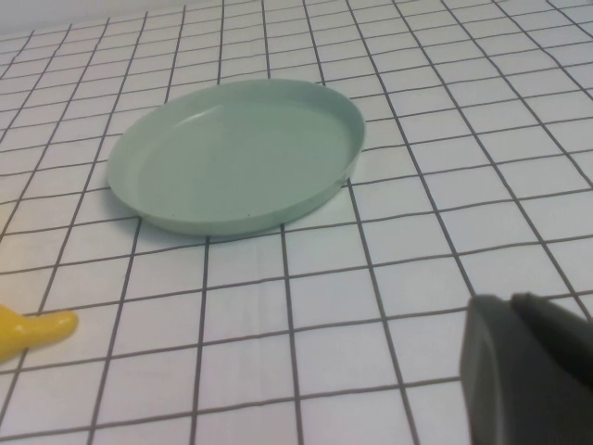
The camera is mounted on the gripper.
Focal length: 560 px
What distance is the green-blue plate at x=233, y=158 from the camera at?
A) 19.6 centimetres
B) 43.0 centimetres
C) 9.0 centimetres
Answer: B
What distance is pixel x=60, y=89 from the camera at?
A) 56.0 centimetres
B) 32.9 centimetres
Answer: A
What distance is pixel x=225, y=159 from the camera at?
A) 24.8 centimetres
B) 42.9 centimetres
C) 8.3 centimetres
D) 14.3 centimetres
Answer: B
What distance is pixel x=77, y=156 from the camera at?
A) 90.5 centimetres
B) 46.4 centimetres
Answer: B
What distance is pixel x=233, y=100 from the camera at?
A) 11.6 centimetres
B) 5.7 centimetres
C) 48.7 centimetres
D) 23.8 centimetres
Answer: C
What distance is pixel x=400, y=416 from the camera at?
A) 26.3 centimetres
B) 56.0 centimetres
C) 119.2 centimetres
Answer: A
